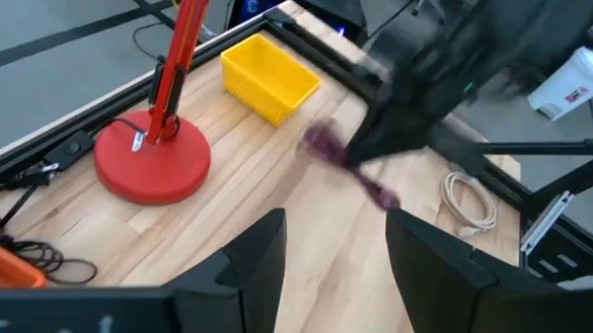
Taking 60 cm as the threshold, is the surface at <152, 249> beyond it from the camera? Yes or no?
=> no
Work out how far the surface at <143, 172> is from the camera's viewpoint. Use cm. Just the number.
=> 42.8
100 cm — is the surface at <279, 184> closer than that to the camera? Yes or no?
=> yes
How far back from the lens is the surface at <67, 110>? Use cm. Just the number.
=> 140.0
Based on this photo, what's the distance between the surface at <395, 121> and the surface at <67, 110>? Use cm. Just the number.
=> 152.7
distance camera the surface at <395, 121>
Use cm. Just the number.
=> 31.1
